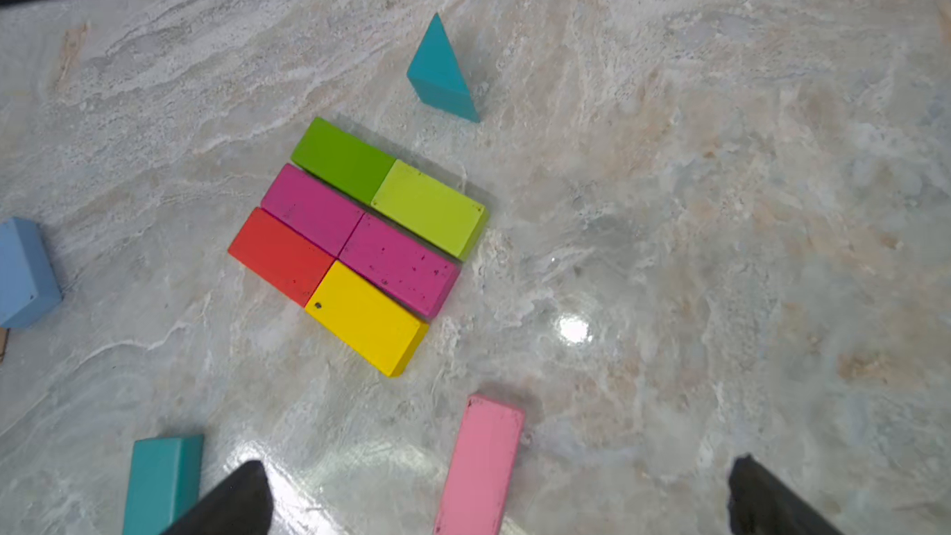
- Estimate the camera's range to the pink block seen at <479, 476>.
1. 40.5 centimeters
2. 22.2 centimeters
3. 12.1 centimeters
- 2
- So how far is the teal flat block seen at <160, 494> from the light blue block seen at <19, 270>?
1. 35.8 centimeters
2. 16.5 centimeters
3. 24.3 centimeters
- 2
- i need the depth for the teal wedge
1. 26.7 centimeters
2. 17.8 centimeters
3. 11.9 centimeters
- 1
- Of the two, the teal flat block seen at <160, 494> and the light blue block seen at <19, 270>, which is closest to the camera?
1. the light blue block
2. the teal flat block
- 2
